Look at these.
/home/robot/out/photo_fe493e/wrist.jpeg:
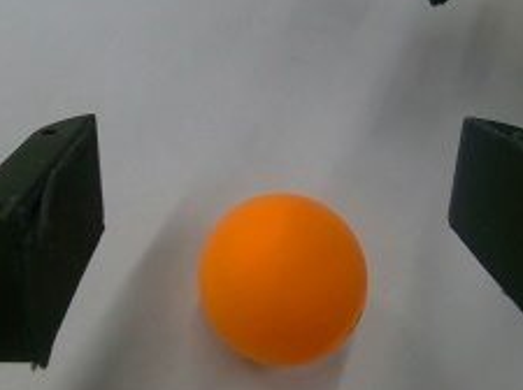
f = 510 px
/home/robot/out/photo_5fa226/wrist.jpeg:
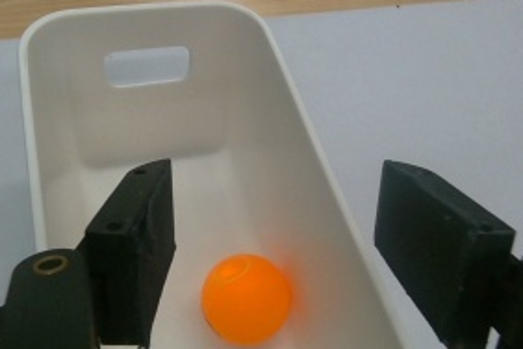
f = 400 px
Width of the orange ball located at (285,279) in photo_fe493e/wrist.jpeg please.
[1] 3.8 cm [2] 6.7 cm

[1] 3.8 cm

